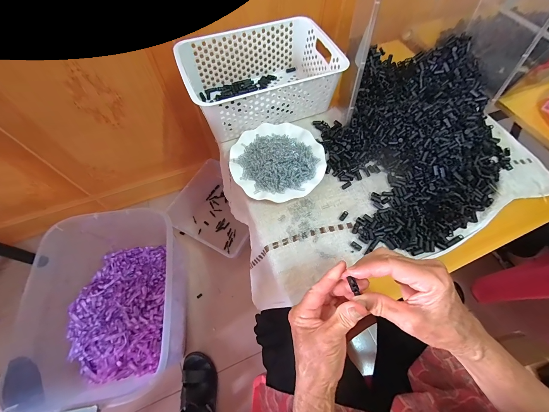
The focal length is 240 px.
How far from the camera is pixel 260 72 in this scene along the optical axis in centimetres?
59.4

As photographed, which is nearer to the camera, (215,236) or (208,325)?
(208,325)

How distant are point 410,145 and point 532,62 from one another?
506mm

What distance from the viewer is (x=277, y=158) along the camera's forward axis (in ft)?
1.45

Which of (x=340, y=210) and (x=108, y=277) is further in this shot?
(x=108, y=277)

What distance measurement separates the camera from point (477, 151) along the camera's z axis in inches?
18.52

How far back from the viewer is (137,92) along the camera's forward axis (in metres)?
0.62

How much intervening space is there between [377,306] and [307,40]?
573 mm

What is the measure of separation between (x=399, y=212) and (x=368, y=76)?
11.30 inches

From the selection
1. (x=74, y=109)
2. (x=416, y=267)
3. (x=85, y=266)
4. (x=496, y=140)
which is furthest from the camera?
(x=85, y=266)

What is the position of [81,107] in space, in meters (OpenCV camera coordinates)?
(-0.478, -0.244, 0.592)

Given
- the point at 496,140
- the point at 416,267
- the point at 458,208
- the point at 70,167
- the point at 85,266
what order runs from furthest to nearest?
the point at 85,266 → the point at 70,167 → the point at 496,140 → the point at 458,208 → the point at 416,267

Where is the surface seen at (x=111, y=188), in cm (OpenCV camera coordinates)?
(-58.1, -6.3, 85.3)

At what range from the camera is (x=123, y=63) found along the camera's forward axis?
0.55m

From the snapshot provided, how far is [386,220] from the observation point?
1.404 ft

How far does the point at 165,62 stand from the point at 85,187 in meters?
0.51

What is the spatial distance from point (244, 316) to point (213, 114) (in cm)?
67.1

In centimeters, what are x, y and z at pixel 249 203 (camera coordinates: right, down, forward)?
(-4.7, -0.5, 44.8)

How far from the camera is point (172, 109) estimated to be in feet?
2.27

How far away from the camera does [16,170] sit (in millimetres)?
681

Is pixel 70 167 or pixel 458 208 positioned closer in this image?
pixel 458 208

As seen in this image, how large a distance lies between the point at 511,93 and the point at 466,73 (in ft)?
0.68

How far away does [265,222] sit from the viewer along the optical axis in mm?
429
